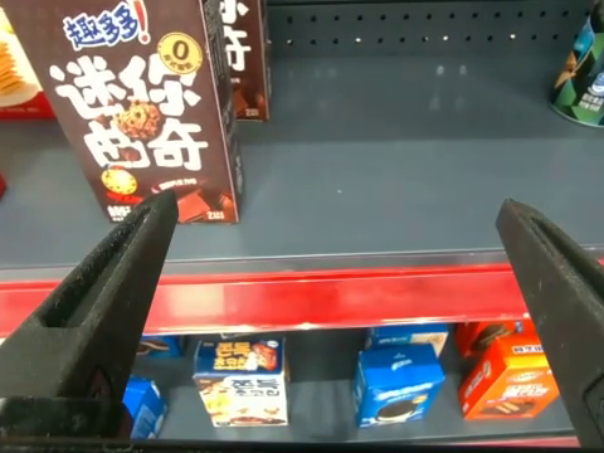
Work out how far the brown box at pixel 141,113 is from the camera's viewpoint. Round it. 22 cm
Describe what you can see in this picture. Two dark gripper fingers reach toward grey store shelves with a red front edge, holding packaged snacks such as a brown cookie box above and small blue, orange and white boxes below.
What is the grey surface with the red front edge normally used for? Displaying and storing goods
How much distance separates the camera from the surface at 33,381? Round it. 6 cm
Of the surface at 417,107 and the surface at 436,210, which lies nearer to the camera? the surface at 436,210
